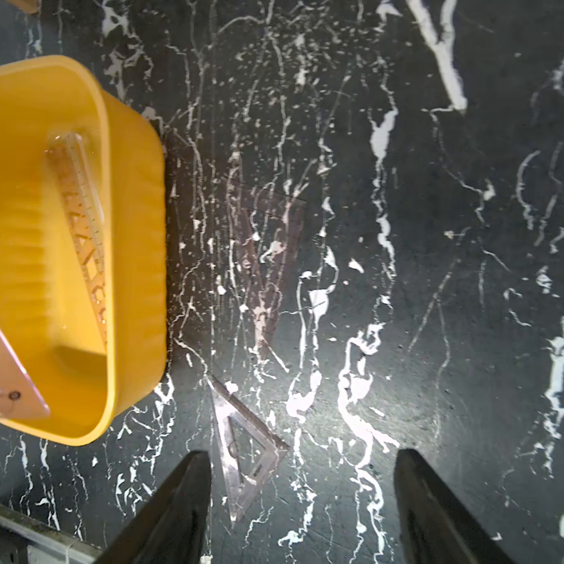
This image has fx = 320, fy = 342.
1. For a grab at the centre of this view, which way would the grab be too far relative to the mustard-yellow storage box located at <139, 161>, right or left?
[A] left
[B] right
B
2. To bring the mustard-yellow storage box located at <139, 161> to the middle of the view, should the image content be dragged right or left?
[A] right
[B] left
A
